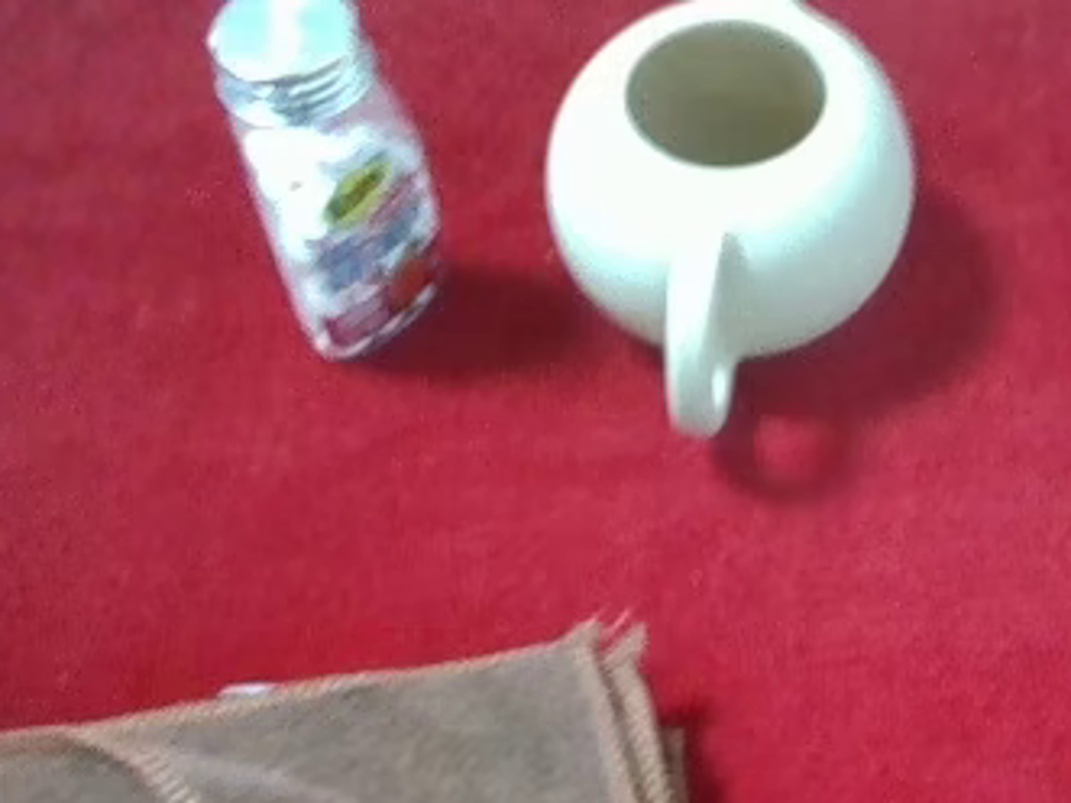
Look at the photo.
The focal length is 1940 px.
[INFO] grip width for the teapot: 8.7 cm
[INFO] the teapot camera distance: 48.9 cm
